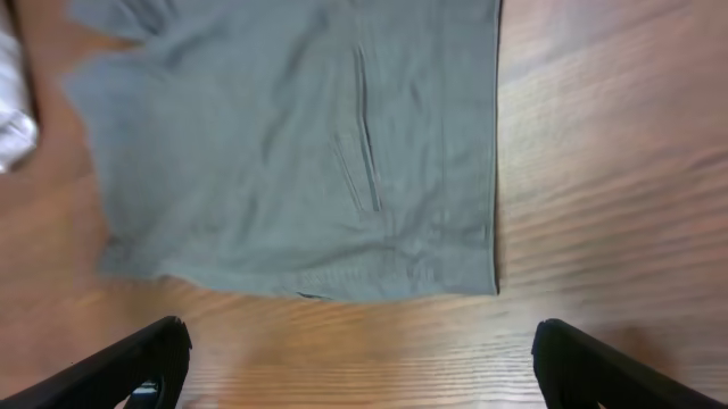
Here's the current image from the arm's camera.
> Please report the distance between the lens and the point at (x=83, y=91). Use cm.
48.6 cm
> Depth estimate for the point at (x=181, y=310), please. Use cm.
45.3 cm
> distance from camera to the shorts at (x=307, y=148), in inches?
13.4 in
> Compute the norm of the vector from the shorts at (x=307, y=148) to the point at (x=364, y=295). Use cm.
14.4 cm
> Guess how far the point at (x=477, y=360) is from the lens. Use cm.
29.4 cm
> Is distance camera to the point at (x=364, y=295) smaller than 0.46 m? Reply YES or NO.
YES
